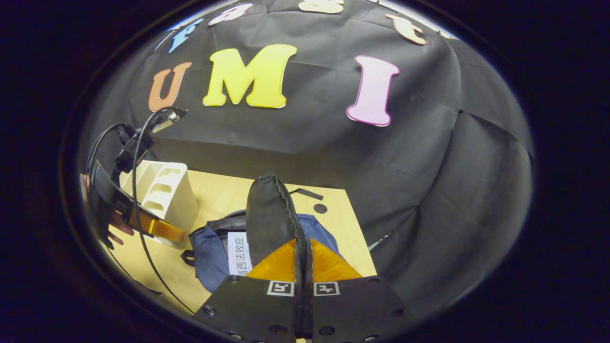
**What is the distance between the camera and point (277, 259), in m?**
about 0.103 m

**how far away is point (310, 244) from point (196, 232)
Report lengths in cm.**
about 43.5 cm

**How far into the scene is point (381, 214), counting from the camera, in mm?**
about 773 mm

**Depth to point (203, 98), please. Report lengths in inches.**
about 18.3 in

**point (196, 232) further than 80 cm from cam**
nope

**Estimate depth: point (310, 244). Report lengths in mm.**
about 129 mm

